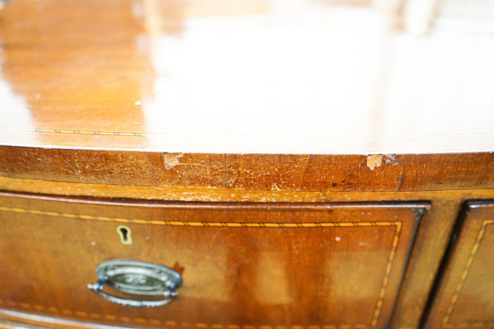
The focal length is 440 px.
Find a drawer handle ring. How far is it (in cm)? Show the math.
Location: (137, 282)
Edges: (88, 284), (179, 287)
Size in pixels = √((179 − 88)² + (287 − 284)²) = 91 px
True size ≈ 8.4 cm
Distance = focal length × true size ÷ size in pixels = 440 × 8.4 ÷ 91 = 40.6 cm
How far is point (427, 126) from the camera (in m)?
0.351
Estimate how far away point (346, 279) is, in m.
0.397
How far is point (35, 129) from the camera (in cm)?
35.7
